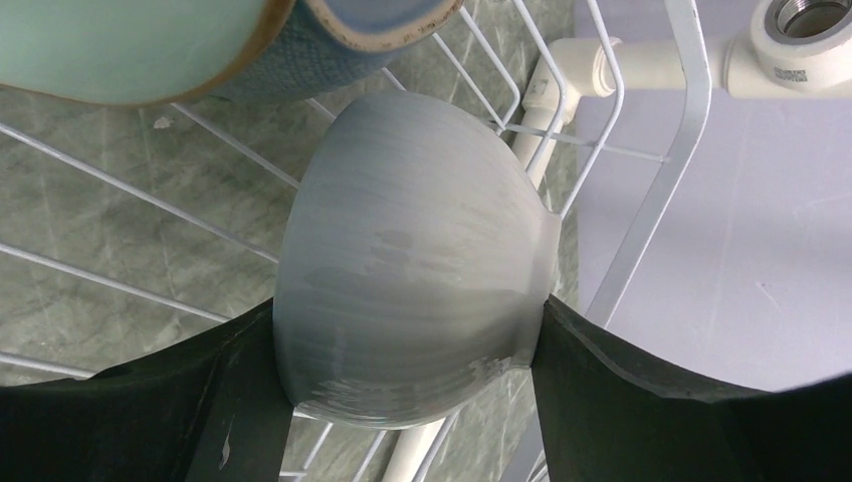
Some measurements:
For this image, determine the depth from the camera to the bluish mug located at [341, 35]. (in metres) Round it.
0.07
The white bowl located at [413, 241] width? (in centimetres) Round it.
7
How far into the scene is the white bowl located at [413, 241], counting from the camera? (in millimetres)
104
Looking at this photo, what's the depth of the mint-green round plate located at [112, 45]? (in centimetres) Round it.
7
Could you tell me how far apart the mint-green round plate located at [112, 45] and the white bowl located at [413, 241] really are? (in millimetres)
67
